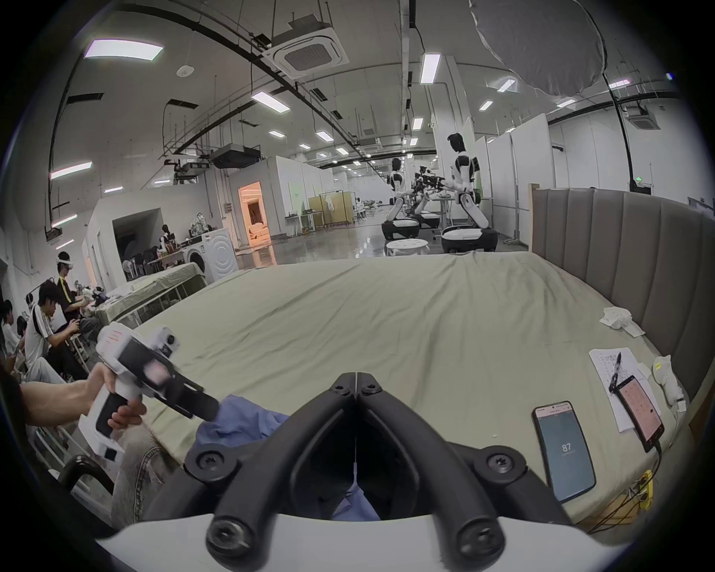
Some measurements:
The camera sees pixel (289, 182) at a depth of 6.7 metres.
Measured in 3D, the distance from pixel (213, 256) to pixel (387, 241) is 3.0 metres.
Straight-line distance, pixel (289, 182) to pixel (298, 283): 7.2 metres.
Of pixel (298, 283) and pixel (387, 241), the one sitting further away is pixel (387, 241).
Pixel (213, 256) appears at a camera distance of 2.4 metres.
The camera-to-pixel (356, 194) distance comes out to 7.2 metres.
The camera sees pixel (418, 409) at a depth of 0.3 metres.
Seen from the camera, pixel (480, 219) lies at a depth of 2.2 metres.
